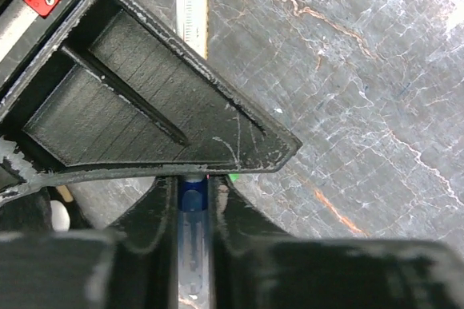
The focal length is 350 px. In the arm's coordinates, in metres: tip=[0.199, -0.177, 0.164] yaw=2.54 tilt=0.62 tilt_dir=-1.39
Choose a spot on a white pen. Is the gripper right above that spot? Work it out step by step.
White pen: pixel (195, 1)
Going straight down, the gripper lands at: (285, 68)
Gap right in the picture ≈ 0.004 m
Gap up in the picture ≈ 0.068 m
Picture right, in the arm's axes = (cos(yaw), sin(yaw)) = (cos(2.54), sin(2.54)) = (-0.824, 0.566)
Picture up, in the arm's axes = (-sin(yaw), cos(yaw)) = (-0.566, -0.824)
Move = gap right × picture right + gap up × picture up = 0.004 × (-0.824, 0.566) + 0.068 × (-0.566, -0.824) = (-0.042, -0.054) m
Target = tip + move = (0.199, -0.177) + (-0.042, -0.054) = (0.157, -0.231) m
Length of the move = √((-0.042)² + (-0.054)²) = 0.068 m
Lined up (within 0.02 m)? 0.068 ≥ 0.02, so no
